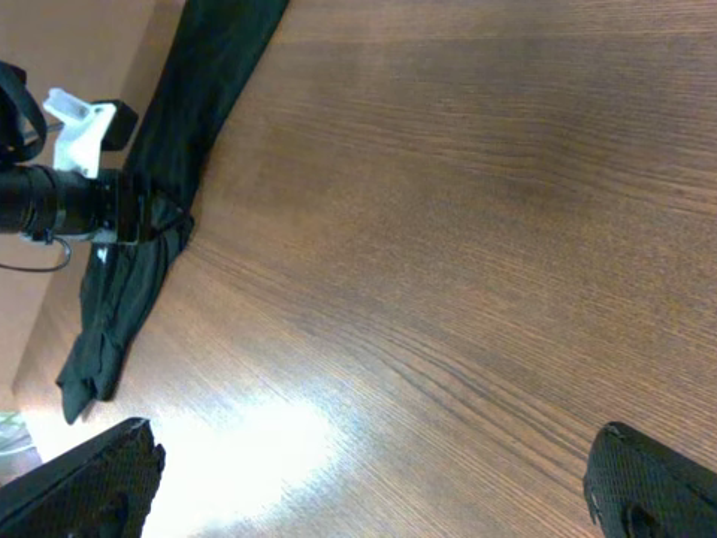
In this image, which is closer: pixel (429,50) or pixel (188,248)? pixel (429,50)
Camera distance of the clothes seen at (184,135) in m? 0.643 metres
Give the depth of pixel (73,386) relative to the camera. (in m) 0.668 metres
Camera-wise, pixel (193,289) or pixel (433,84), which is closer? pixel (433,84)
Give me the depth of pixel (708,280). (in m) 0.247 metres
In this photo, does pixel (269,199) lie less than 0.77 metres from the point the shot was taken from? yes
